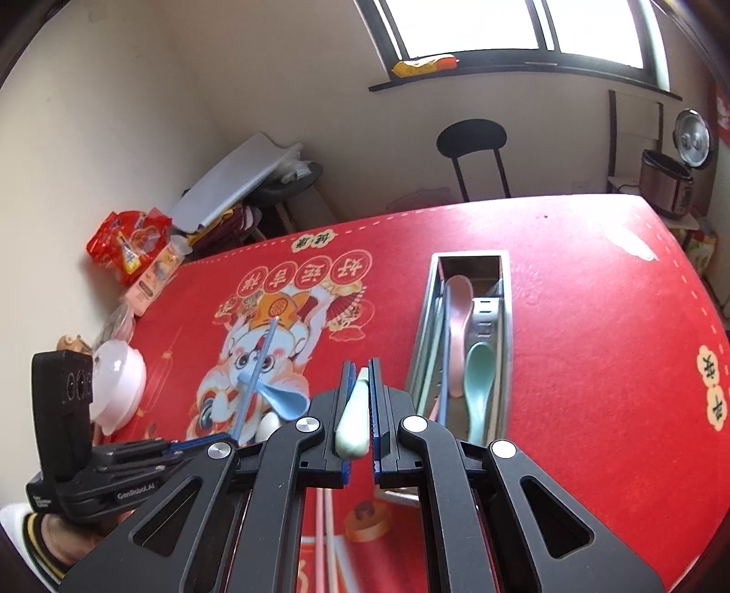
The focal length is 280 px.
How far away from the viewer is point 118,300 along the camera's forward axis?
2.117 ft

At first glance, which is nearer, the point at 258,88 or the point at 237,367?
the point at 237,367

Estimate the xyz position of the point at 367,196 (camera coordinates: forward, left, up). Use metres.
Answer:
(1.262, -0.036, 0.501)

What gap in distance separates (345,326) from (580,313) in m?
0.306

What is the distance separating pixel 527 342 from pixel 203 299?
0.631 meters

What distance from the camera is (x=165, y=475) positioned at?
116mm

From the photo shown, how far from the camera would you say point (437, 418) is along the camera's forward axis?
0.814 ft

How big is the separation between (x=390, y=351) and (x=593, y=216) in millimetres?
412

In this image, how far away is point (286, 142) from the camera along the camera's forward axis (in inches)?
43.91

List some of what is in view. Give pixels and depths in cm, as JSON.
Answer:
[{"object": "pink spoon", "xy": [459, 297], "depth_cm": 32.2}, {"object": "pale green chopstick", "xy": [354, 415], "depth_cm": 8.5}, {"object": "long stainless steel utensil tray", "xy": [507, 292], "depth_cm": 27.3}, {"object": "mint green spoon", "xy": [477, 379], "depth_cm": 25.0}]

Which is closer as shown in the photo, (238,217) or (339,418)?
(339,418)

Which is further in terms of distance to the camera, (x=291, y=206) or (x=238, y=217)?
(x=291, y=206)

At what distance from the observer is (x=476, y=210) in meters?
0.448

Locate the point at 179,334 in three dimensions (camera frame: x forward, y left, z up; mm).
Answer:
(525, 393, -68)

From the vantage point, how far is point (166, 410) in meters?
0.389

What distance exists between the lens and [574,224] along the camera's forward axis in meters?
0.346

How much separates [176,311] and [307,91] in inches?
38.89

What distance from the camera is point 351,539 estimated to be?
7.75 inches
